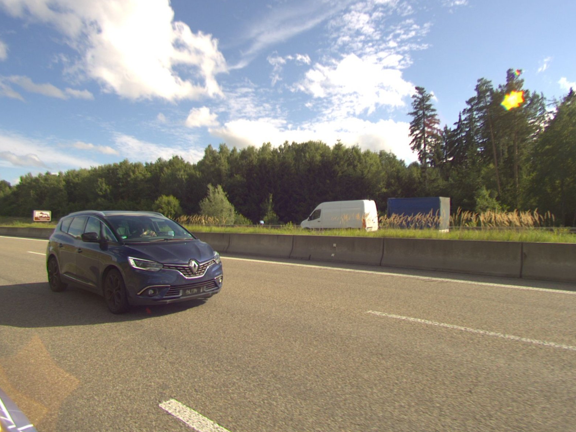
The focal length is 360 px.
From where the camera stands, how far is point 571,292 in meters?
6.87

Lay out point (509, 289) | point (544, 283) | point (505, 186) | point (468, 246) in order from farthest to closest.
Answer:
point (505, 186), point (468, 246), point (544, 283), point (509, 289)

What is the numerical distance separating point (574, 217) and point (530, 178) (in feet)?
27.2

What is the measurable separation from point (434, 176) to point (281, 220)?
3073 cm

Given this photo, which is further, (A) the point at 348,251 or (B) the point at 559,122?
(B) the point at 559,122

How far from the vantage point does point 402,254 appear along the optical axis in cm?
1043

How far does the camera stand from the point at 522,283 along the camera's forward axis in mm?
7935

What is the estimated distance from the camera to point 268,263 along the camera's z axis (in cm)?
1190

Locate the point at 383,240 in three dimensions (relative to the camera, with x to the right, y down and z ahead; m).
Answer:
(2.84, 0.71, 10.86)

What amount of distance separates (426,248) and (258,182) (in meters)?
67.2

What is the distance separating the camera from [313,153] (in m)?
70.3

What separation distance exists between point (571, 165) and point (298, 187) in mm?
42220

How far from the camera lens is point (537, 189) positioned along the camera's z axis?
50.8m

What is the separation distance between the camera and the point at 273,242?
13740mm

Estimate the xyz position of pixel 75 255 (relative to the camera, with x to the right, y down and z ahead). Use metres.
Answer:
(-4.13, 0.74, 7.05)

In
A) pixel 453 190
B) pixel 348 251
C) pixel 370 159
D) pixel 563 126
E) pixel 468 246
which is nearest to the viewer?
pixel 468 246

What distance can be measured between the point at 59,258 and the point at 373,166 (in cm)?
6668

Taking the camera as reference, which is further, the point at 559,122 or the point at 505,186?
the point at 505,186

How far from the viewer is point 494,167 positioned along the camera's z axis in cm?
5948

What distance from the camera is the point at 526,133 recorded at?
58.8 metres

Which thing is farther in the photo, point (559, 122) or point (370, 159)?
point (370, 159)

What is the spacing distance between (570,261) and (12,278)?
44.0 feet

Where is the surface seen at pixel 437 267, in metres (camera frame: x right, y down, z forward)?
(3.93, 1.32, 9.64)
